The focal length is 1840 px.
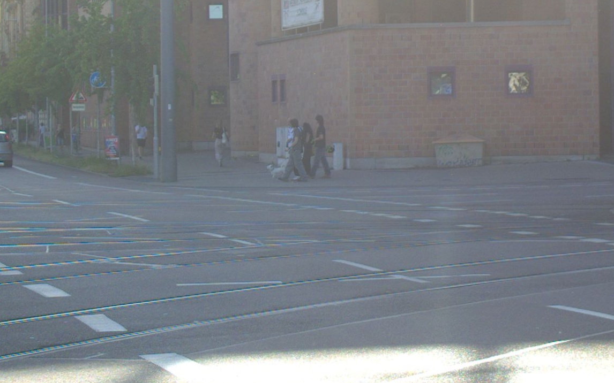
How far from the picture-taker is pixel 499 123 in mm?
57107

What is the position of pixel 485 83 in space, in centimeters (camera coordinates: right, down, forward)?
(553, -334, 5706)

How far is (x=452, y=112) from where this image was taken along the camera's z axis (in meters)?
57.1

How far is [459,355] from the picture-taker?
11.9 metres

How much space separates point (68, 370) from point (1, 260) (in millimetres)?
9462

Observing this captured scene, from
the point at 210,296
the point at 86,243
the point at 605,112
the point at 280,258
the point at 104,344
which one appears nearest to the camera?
the point at 104,344

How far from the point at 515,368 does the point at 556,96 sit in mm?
46405

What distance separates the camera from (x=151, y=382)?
11.1 metres

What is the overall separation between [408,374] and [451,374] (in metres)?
0.28

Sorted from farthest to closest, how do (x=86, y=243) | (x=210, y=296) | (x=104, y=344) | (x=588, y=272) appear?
(x=86, y=243) → (x=588, y=272) → (x=210, y=296) → (x=104, y=344)

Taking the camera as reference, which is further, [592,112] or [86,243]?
[592,112]

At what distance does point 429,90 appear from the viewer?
187ft

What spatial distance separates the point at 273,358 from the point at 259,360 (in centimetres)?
23

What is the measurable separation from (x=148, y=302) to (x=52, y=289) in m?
1.53

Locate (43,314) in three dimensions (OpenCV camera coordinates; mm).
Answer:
(-2214, 1029, 15429)

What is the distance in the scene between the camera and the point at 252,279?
18227 mm

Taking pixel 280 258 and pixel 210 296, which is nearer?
pixel 210 296

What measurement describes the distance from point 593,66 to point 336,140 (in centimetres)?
988

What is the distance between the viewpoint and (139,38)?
2419 inches

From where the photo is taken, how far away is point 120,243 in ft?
77.9

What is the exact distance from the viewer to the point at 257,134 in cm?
7256

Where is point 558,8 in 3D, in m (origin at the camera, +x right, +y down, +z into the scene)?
(8.07, -5.85, 58.88)

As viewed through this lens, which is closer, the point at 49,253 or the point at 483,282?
the point at 483,282
